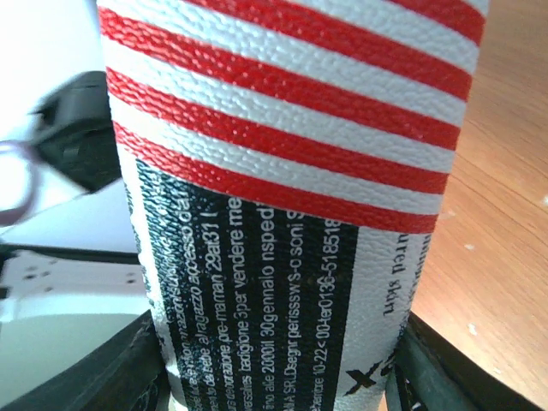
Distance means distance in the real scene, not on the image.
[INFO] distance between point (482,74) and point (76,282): 0.477 meters
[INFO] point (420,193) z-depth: 0.059 meters
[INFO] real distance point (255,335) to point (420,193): 0.042 meters
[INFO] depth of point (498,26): 0.297 meters
